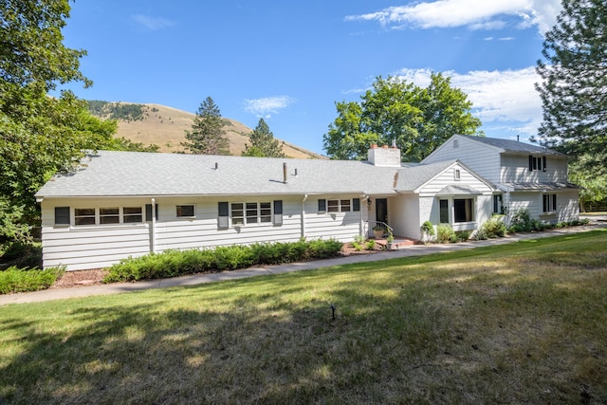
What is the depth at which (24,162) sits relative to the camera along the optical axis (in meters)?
9.59

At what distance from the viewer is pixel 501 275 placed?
5617 millimetres

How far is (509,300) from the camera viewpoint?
4.36 m

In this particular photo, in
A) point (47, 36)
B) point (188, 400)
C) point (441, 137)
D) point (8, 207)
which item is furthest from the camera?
point (441, 137)

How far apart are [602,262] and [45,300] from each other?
1281cm

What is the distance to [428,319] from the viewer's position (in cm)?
395

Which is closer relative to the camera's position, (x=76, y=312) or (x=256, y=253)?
(x=76, y=312)

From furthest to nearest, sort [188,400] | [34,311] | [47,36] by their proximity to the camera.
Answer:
[47,36] → [34,311] → [188,400]

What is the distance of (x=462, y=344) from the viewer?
11.0 ft

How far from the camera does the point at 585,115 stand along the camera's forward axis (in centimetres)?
1938

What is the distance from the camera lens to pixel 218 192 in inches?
496

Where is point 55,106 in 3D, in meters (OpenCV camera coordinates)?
(-9.24, -3.57, 10.87)

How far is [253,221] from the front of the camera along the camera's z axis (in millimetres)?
13648

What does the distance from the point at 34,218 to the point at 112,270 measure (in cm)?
989

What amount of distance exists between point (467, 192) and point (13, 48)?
797 inches

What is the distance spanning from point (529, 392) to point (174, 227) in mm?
12130

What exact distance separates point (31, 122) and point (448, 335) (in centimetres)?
1301

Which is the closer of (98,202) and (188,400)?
(188,400)

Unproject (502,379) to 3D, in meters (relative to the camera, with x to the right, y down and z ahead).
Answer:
(1.87, 1.67, 2.75)

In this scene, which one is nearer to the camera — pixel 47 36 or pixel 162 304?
pixel 162 304

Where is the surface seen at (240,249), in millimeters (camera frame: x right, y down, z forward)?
(-2382, 1791, 11016)

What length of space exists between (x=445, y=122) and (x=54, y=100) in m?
32.6

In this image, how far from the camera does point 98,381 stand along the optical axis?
3.02m
